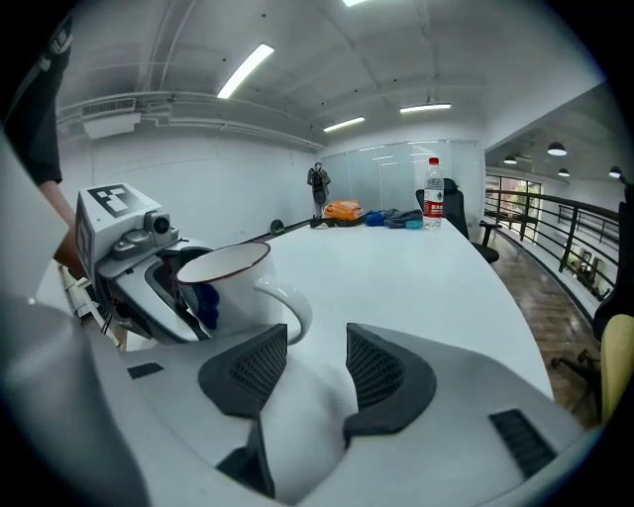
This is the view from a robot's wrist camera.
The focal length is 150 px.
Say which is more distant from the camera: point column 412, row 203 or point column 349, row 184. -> point column 349, row 184
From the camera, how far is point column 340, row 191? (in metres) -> about 5.10 m
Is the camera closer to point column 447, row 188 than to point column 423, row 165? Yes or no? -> yes
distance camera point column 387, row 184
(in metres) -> about 4.10 m
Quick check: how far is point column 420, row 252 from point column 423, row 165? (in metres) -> about 4.81 m
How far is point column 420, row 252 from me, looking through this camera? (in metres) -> about 0.30 m
